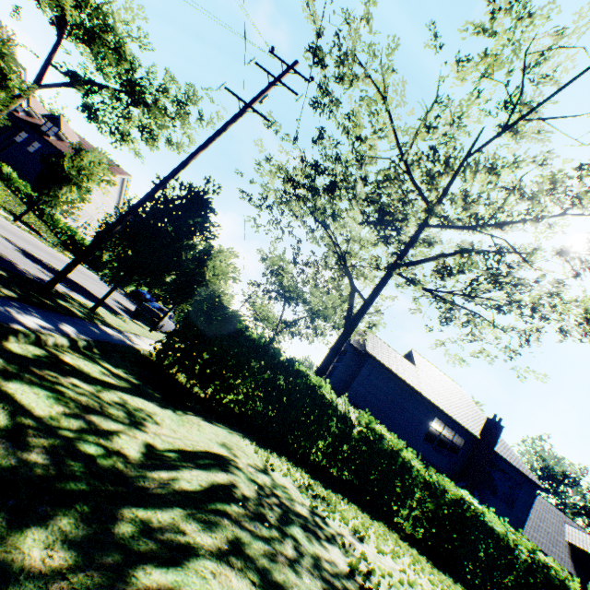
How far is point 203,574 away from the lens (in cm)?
238

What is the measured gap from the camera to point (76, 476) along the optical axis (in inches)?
115

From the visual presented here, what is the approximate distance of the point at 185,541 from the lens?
8.86ft

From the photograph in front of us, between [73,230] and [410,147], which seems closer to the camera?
[410,147]

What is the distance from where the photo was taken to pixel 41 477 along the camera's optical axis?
2.62 m

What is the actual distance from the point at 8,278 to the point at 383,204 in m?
11.9

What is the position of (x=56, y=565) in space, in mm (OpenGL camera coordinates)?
(-1582, -1796, -1958)

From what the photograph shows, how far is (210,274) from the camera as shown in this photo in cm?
1708

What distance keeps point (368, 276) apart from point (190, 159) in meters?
11.2

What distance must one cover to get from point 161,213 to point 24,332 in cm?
704

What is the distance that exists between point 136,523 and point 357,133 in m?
13.4

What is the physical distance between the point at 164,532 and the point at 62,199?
2171 cm

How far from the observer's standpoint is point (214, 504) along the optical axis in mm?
3561

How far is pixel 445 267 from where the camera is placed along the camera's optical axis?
37.7ft

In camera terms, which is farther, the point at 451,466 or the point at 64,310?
the point at 451,466

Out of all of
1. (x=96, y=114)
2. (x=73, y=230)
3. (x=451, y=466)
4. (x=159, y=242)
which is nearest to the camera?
(x=159, y=242)

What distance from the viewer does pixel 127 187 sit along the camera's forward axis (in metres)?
43.3

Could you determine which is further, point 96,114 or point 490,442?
point 96,114

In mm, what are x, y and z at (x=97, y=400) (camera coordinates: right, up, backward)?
(-3255, -1737, -4855)

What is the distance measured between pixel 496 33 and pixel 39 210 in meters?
39.0

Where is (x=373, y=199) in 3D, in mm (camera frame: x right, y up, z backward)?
(2931, 3548, -10969)

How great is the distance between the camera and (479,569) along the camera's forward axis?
33.4 feet

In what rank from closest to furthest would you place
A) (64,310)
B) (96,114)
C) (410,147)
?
(64,310)
(410,147)
(96,114)
